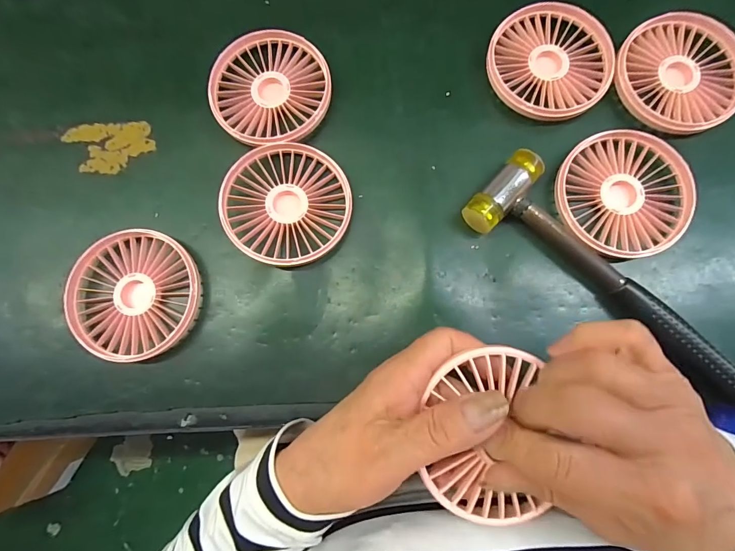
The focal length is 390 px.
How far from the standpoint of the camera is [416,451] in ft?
0.549

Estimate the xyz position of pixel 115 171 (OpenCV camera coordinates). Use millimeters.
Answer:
(-190, -78, 291)

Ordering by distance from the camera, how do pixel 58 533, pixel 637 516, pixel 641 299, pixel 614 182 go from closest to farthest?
pixel 637 516
pixel 641 299
pixel 614 182
pixel 58 533

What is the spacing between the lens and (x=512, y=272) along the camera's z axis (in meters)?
0.270

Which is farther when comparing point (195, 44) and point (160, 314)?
point (195, 44)

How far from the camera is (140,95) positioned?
30.2 centimetres

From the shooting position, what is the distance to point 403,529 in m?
0.216

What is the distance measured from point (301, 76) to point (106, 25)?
0.555 ft

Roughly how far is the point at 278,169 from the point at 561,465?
24.5cm

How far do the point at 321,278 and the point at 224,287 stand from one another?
0.229 feet

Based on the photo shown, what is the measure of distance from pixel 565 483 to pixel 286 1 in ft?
1.224

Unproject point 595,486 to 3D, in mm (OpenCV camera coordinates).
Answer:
(92, 85, 157)

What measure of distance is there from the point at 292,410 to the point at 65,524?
1020 mm

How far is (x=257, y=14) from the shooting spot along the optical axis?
1.019 feet

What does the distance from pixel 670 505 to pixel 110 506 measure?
1141 millimetres

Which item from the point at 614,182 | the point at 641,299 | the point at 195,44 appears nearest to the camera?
the point at 641,299

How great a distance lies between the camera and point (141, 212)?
287 mm

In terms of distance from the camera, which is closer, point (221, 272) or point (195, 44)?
point (221, 272)

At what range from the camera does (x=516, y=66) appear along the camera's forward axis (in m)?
0.288

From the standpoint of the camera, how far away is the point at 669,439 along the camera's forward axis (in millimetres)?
153

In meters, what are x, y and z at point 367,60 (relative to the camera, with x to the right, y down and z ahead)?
(0.000, -0.166, 0.300)

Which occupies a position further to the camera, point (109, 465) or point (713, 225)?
point (109, 465)

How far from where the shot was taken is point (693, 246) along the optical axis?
0.881ft
